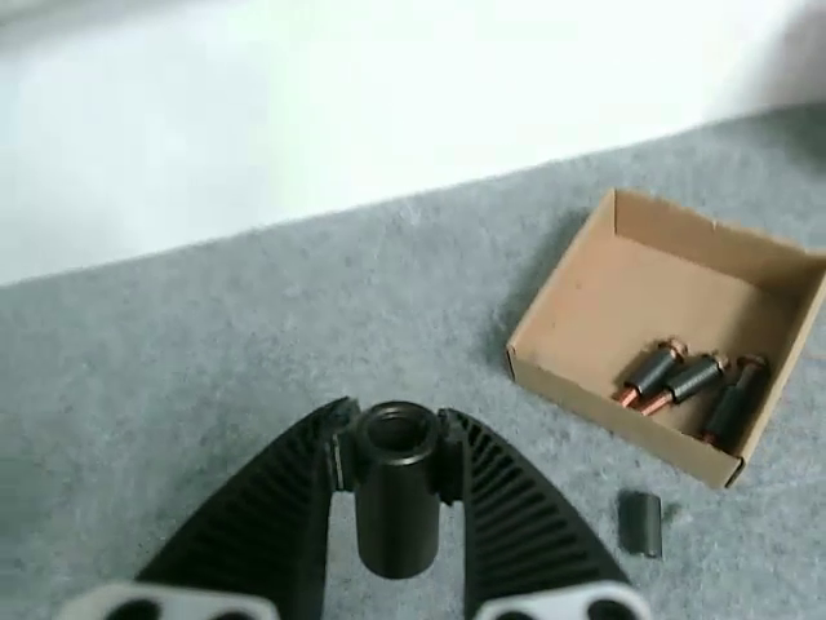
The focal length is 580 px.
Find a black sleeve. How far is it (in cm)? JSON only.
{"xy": [394, 505], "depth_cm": 11.3}
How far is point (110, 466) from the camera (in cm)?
45.7
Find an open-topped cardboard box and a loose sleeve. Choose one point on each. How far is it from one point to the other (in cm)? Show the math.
Open-topped cardboard box: pixel (594, 402), depth ≈ 36.6 cm
Loose sleeve: pixel (639, 523), depth ≈ 34.1 cm
Difference across the image ≈ 7.0 cm
Depth difference = 36.6 - 34.1 = 2.5 cm
Total distance = sqrt(difference across the image^2 + depth difference^2) = sqrt(7.0^2 + 2.5^2) = 7.4 cm
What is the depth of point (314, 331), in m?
0.485
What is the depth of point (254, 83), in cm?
43.9
